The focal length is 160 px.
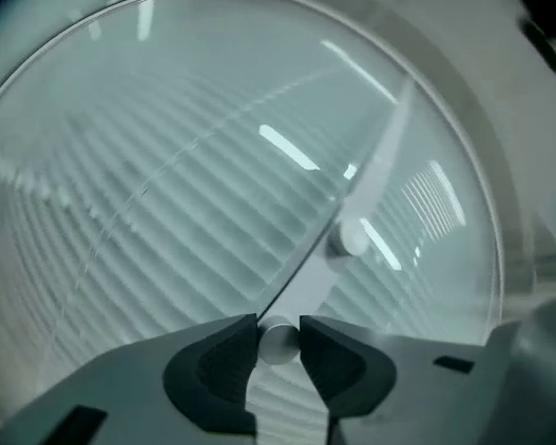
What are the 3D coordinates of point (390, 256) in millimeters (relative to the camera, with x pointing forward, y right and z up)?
(206, 169, -49)

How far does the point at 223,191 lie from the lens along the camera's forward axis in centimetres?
15.7

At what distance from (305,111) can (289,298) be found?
0.844 ft

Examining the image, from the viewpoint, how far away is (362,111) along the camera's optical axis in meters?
0.271

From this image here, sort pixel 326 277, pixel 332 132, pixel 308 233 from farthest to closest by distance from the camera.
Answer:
pixel 332 132 → pixel 308 233 → pixel 326 277

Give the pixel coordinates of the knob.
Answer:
(278, 342)

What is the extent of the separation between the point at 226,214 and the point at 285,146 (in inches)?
4.48

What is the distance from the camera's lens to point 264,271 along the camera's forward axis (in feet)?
0.491

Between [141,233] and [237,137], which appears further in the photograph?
[237,137]

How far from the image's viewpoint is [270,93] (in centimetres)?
21.1

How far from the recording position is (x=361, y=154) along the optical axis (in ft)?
0.748

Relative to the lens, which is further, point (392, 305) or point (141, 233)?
point (392, 305)

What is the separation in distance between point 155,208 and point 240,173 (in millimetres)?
94

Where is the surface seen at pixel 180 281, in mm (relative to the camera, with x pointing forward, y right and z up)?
(127, -90, -53)

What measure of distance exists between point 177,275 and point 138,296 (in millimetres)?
47

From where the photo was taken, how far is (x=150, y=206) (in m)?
0.133

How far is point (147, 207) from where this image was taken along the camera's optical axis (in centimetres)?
13.2

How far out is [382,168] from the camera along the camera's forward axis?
0.183 metres
